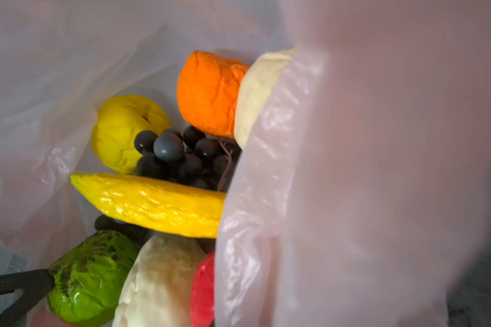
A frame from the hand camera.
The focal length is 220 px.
When the lemon at x=130, y=114 is moved to the green bumpy fruit at x=91, y=272, is the motion up or down in the image?
1. up
2. down
Answer: 2
Relative to the green bumpy fruit at x=91, y=272, is the gripper on the left side?
1. Yes
2. No
Answer: 2
If the robot moves its gripper to the right, does the gripper move toward the lemon at x=130, y=114?
1. Yes
2. No
Answer: 2
